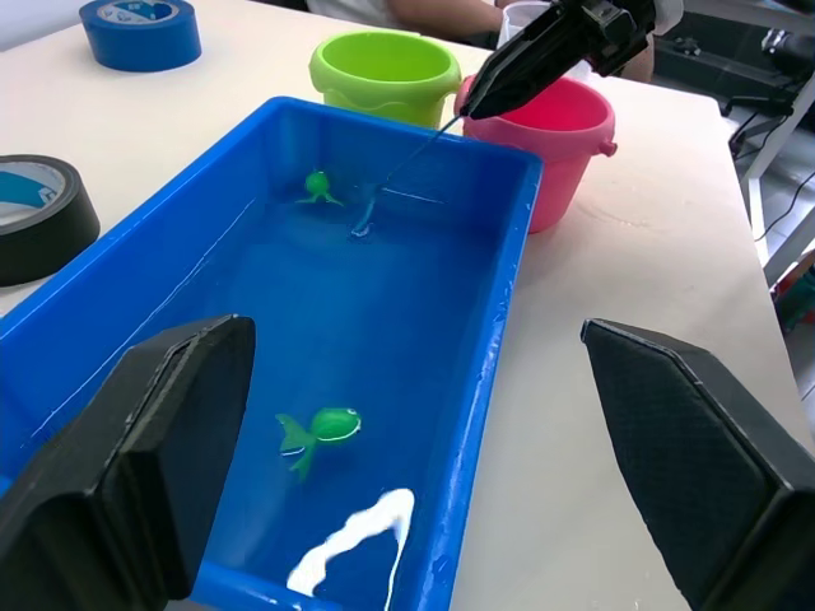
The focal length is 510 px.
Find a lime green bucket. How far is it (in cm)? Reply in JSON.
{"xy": [386, 71], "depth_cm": 42.4}
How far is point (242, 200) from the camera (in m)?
0.315
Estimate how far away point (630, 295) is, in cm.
34.2
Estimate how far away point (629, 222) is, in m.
0.406
